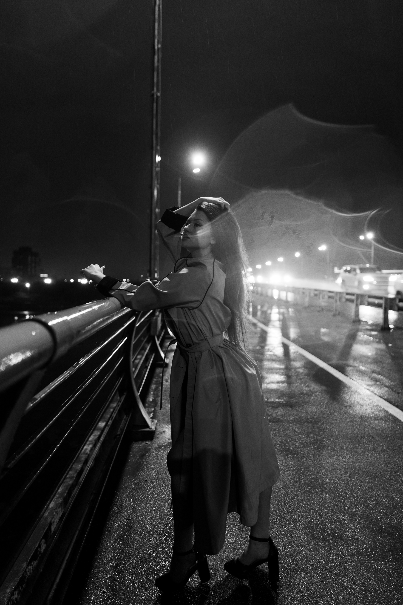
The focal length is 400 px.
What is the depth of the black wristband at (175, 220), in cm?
193.0
